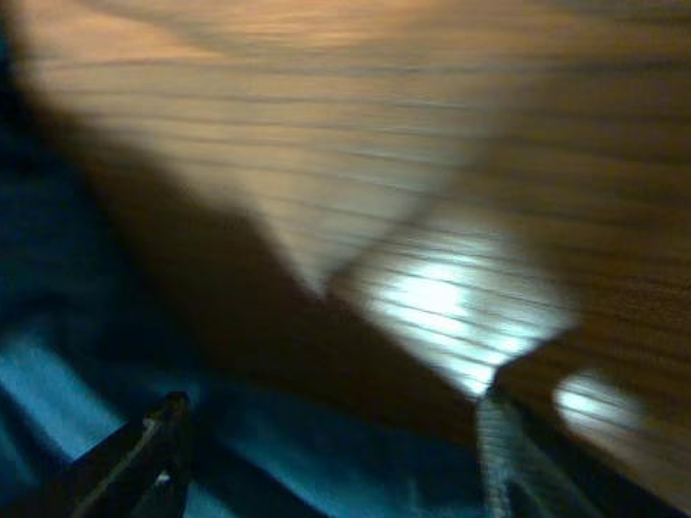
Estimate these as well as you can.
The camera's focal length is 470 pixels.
Distance of point (x=359, y=494) from the lens? Report lengths in m.

0.107 meters

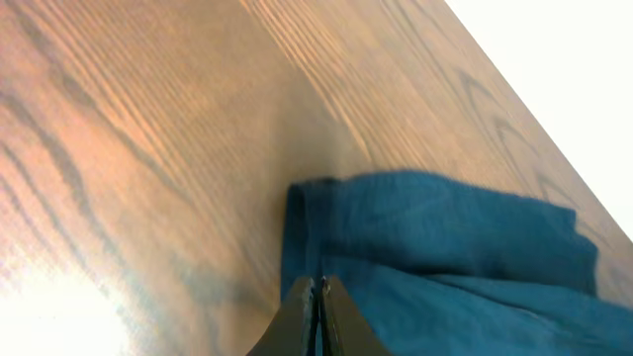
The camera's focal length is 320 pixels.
Distance of point (x=6, y=265) from the lens? Report lengths in m.

0.215 meters

